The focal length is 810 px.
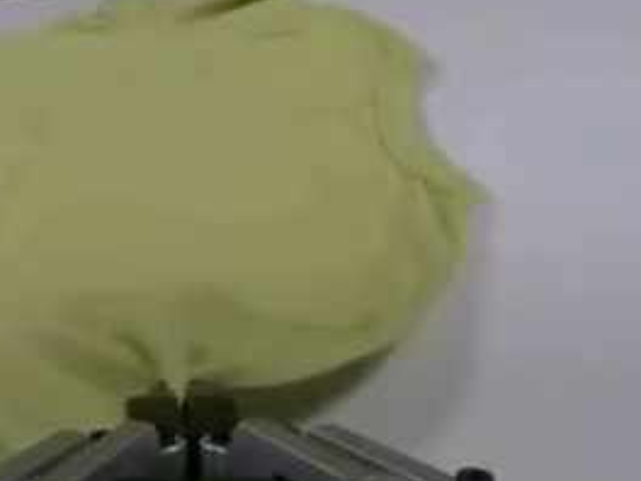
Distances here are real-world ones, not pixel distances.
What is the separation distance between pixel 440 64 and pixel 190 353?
28.1 centimetres

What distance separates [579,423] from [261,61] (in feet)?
1.028

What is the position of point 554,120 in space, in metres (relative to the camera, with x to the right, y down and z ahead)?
(0.119, -0.063, 0.448)

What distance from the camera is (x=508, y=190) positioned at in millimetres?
398

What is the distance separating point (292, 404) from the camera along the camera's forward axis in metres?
0.297

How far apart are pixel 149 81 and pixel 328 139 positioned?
146mm

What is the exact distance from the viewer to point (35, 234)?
0.376 m

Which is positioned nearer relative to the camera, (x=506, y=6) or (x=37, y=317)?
(x=37, y=317)

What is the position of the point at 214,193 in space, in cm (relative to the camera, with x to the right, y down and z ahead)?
(-5.3, -2.3, 39.9)

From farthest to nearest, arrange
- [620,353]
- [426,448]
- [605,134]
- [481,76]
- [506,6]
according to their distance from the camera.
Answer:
[506,6]
[481,76]
[605,134]
[620,353]
[426,448]

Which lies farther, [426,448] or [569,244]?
[569,244]

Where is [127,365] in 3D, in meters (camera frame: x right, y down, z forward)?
(-0.072, 0.047, 0.293)

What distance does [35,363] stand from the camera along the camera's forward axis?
0.296 meters

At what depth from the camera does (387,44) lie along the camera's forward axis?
0.517 m

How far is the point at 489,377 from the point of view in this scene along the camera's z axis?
1.003ft

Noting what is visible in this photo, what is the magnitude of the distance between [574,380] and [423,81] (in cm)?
23.6

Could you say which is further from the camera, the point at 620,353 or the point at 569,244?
the point at 569,244

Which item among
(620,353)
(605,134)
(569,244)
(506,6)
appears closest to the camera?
(620,353)

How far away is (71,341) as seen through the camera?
0.303 metres

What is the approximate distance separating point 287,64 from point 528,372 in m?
0.274

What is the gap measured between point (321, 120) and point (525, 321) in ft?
0.569

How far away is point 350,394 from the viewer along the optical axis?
300 millimetres

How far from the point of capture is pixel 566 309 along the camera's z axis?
0.333 meters
